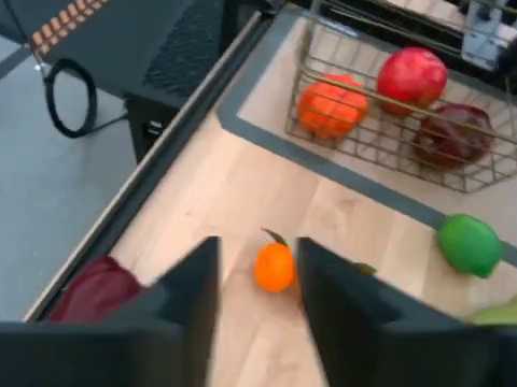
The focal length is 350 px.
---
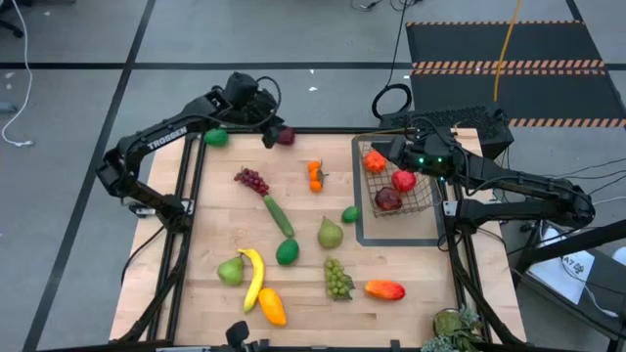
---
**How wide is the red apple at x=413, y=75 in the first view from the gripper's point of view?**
Close to 3.2 in.

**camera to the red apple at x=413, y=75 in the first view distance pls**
Approximately 16.6 in.

